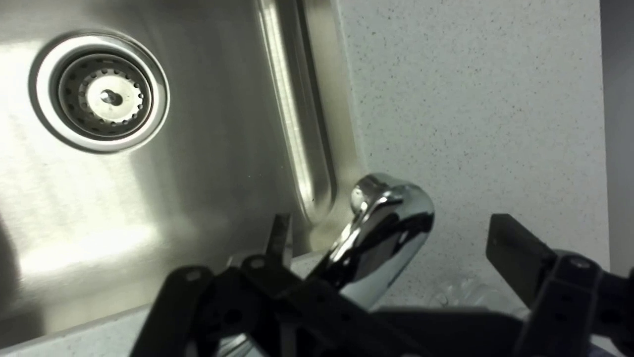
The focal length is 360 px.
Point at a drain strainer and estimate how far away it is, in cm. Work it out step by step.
Position in the image: (100, 80)
Opposite edges: (101, 34), (101, 151)
Span in the image = 151 - 34 = 117 px
Real span ~ 11.4 cm
Depth = focal length * real span / span in the image = 360 * 11.4 / 117 = 35.1 cm
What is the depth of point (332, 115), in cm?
35.9
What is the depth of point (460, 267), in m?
0.317
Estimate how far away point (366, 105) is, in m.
0.273
